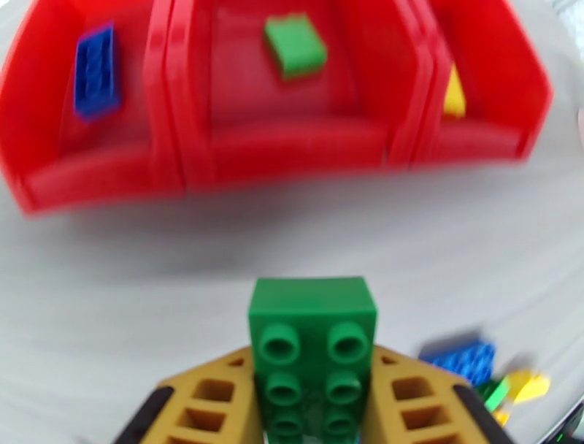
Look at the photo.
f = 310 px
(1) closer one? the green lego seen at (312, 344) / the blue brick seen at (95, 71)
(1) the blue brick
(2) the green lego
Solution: 2
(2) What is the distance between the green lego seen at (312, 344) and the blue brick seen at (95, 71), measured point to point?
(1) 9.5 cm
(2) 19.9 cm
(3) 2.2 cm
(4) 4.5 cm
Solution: 2
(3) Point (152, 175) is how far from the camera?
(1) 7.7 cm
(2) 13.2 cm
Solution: 2
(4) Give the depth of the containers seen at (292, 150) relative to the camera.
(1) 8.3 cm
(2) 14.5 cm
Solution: 2
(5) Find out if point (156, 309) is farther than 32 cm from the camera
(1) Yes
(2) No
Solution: 2
